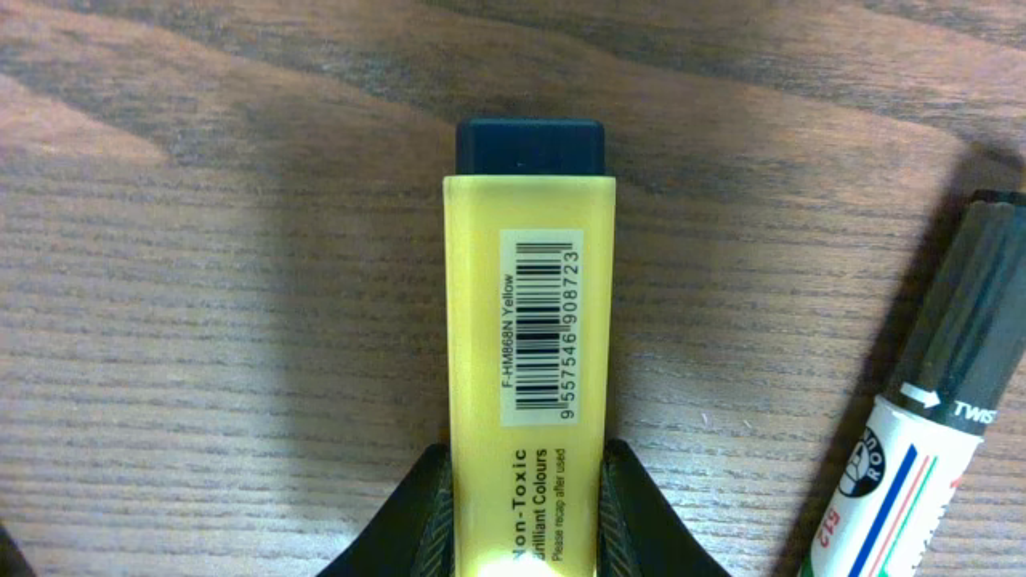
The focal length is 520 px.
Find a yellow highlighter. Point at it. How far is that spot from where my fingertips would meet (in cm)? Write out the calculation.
Where the fingertips would meet: at (511, 473), depth ≈ 9.5 cm
Yellow highlighter: at (529, 189), depth ≈ 7.4 cm
Forward = object depth − fingertip depth = 7.4 − 9.5 = -2.1 cm
Right of the fingertips ≈ 0.3 cm
Down from the fingertips ≈ -4.8 cm
Distance = √(forward² + right² + down²) = √((-2.1)² + 0.3² + (-4.8)²) = 5.2 cm
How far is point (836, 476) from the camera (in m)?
0.10
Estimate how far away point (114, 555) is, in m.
0.10
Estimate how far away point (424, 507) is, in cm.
7.0
